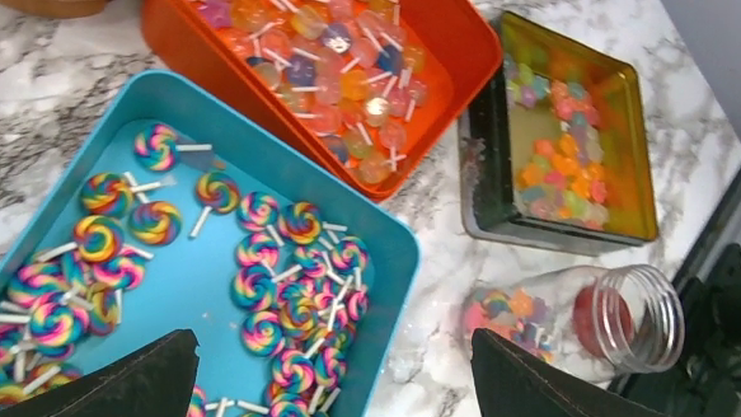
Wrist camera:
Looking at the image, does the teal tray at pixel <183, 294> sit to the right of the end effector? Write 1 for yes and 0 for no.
0
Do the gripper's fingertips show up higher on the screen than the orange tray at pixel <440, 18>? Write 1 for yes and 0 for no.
0.
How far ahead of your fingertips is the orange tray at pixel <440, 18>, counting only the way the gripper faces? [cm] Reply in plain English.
The gripper's remaining advance to be level with the orange tray at pixel <440, 18> is 32 centimetres.
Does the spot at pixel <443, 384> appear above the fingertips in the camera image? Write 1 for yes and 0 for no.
0.
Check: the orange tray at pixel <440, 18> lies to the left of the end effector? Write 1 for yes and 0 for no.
0
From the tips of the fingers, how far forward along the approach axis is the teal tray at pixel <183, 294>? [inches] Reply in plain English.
Along the tool axis, the teal tray at pixel <183, 294> sits beyond the tool tip by 4 inches.
